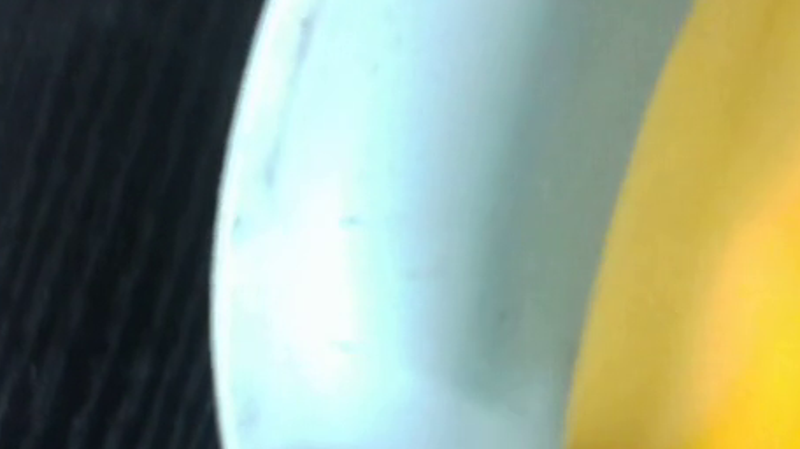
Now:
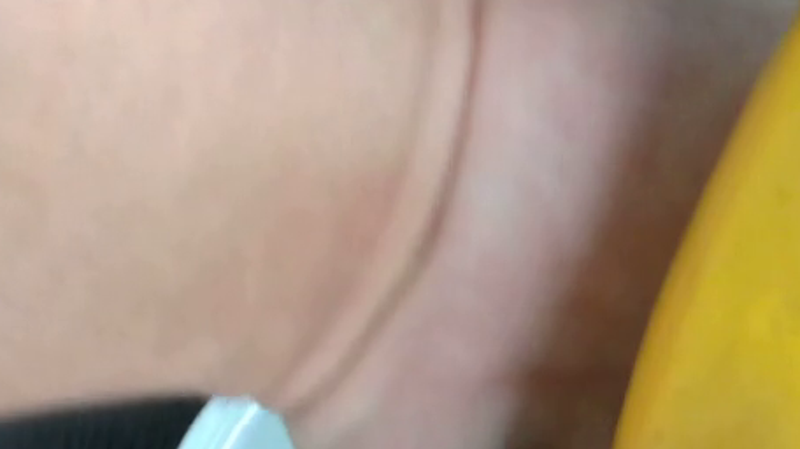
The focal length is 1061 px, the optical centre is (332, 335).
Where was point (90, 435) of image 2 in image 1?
out of view
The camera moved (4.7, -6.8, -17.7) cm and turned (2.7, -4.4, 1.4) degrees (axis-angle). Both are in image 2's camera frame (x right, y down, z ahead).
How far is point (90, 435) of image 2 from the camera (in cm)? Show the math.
In image 1: out of view, so can't triangulate
Depth by eye ~ 30.2 cm
